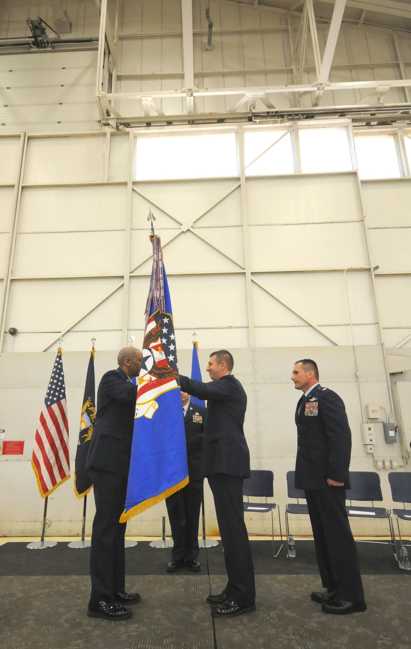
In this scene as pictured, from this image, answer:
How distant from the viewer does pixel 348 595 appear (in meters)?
2.68

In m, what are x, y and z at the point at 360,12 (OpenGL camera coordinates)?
(3.60, 7.21, -9.39)

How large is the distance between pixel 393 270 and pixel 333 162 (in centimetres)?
259

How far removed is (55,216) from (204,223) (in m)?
3.02

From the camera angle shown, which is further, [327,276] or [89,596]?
[327,276]

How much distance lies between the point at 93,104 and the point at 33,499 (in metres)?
8.21

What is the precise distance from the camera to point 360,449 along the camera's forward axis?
22.1 feet

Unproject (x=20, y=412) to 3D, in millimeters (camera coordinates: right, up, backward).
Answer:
(-3183, -1515, -6970)

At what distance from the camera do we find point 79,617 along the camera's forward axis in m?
2.59

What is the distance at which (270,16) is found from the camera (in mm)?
9702

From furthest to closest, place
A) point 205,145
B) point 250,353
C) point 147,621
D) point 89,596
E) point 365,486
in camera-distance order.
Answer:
point 205,145 → point 250,353 → point 365,486 → point 89,596 → point 147,621

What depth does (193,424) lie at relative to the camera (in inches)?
186

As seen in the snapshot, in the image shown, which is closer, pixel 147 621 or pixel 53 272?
pixel 147 621

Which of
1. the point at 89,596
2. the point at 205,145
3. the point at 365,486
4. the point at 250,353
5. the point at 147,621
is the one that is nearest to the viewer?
the point at 147,621

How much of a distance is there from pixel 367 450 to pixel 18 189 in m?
8.21

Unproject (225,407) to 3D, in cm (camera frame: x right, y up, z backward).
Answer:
(15, -62, -304)

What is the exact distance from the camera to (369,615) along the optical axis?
261 centimetres

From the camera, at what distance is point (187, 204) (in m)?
8.18

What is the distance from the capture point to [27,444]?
22.4ft

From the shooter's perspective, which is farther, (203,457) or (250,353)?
(250,353)

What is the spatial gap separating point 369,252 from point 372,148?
2.60 meters

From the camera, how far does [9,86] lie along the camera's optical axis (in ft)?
30.7

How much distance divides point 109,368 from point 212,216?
3582 mm
